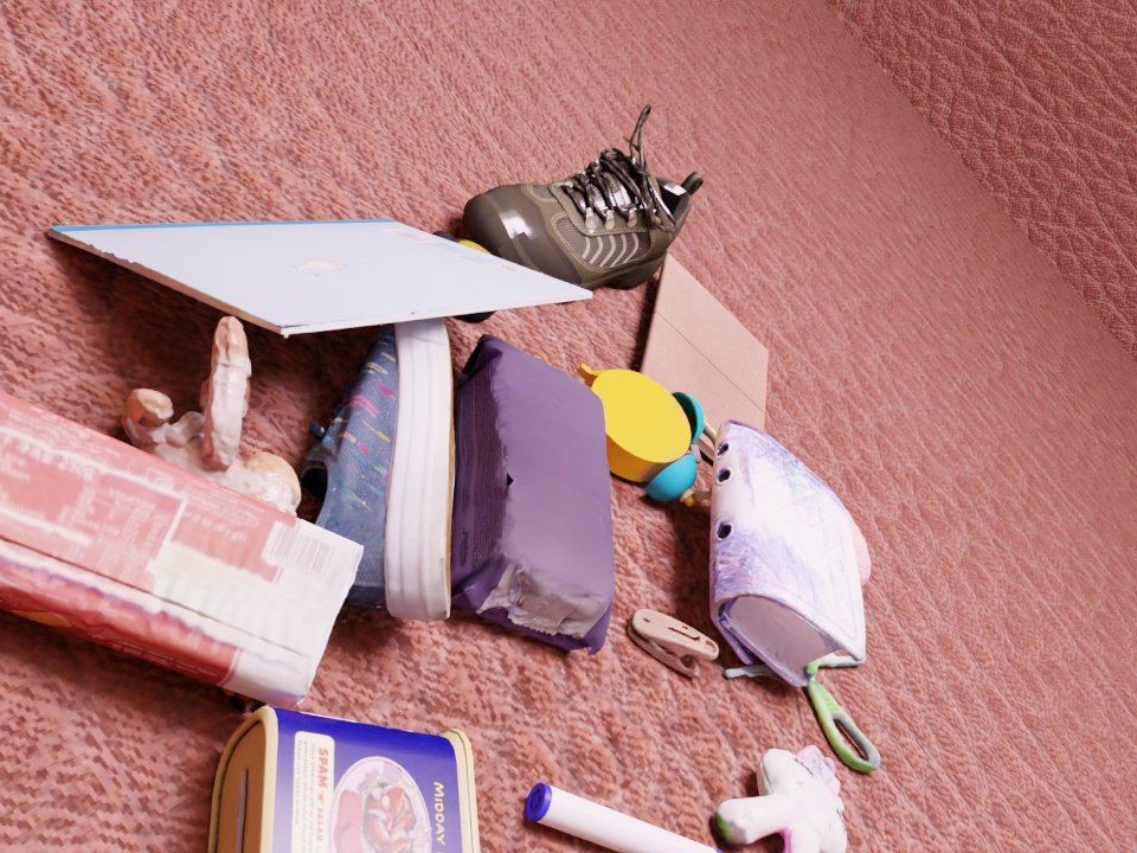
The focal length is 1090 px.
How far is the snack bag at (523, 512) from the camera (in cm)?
66.5
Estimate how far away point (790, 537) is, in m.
0.728
